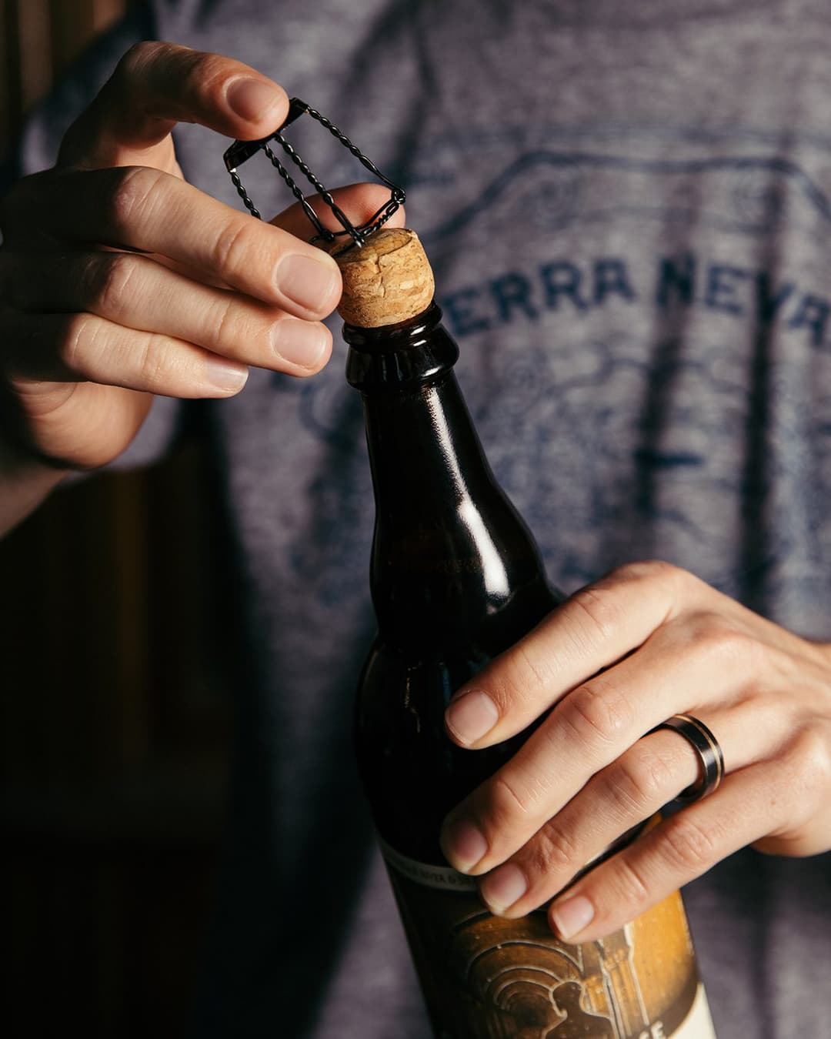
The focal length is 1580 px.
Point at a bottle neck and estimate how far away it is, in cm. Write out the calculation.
Position in the image: (438, 501)
Endpoints: (391, 326), (481, 653)
Size in the image = sqrt((481 - 391)**2 + (653 - 326)**2) = 339 px
Physical size ~ 9.5 cm
Depth = focal length * physical size / size in the image = 1580 * 9.5 / 339 = 44.3 cm
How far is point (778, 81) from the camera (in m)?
0.58
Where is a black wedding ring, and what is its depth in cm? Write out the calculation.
Position in the image: (703, 753)
Endpoints: (687, 715), (709, 793)
Size in the image = sqrt((709 - 687)**2 + (793 - 715)**2) = 81 px
Physical size ~ 2.2 cm
Depth = focal length * physical size / size in the image = 1580 * 2.2 / 81 = 42.9 cm
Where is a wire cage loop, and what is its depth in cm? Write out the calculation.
Position in the image: (288, 150)
Endpoints: (235, 141), (385, 222)
Size in the image = sqrt((385 - 235)**2 + (222 - 141)**2) = 170 px
Physical size ~ 4.3 cm
Depth = focal length * physical size / size in the image = 1580 * 4.3 / 170 = 40.0 cm
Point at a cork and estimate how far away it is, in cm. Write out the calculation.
Position in the image: (385, 279)
Endpoints: (350, 323), (418, 236)
Size in the image = sqrt((418 - 350)**2 + (323 - 236)**2) = 110 px
Physical size ~ 2.8 cm
Depth = focal length * physical size / size in the image = 1580 * 2.8 / 110 = 40.2 cm
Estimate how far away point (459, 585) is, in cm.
44.5
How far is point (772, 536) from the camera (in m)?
0.58
